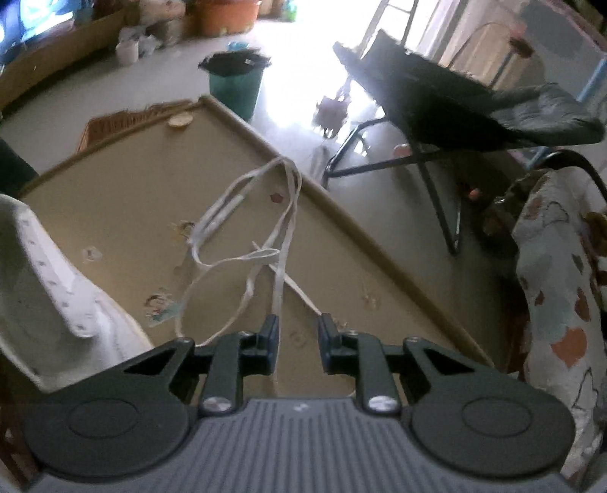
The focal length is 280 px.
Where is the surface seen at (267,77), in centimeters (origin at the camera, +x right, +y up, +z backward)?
(-18.7, 101.5, -137.3)

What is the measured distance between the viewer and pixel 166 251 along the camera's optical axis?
0.733 ft

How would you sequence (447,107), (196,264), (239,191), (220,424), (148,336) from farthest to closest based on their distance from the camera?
(447,107), (239,191), (196,264), (148,336), (220,424)

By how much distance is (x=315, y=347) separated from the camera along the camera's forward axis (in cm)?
20.9

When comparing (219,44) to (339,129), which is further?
(219,44)

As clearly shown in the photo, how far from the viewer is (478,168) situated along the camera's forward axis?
1110 millimetres

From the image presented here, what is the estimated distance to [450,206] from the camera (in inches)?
42.61

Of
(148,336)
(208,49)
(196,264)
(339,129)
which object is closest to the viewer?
(148,336)

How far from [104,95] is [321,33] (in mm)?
2101

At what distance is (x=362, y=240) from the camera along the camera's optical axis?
0.267 metres

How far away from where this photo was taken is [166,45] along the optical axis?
1.425 meters

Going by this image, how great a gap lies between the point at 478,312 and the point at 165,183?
995 millimetres

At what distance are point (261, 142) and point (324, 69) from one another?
171.3 cm

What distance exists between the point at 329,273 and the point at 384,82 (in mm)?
608

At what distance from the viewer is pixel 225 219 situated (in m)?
0.253

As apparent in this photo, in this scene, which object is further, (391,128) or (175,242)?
(391,128)

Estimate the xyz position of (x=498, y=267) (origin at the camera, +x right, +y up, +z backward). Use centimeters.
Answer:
(83.0, -5.2, -97.5)

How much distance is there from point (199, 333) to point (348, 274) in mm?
137

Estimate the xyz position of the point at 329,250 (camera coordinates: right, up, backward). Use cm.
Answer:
(2.7, 0.5, -26.0)

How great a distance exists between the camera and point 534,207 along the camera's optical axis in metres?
0.734

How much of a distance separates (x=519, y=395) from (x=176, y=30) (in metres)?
2.347

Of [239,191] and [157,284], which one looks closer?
[157,284]

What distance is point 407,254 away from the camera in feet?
2.907
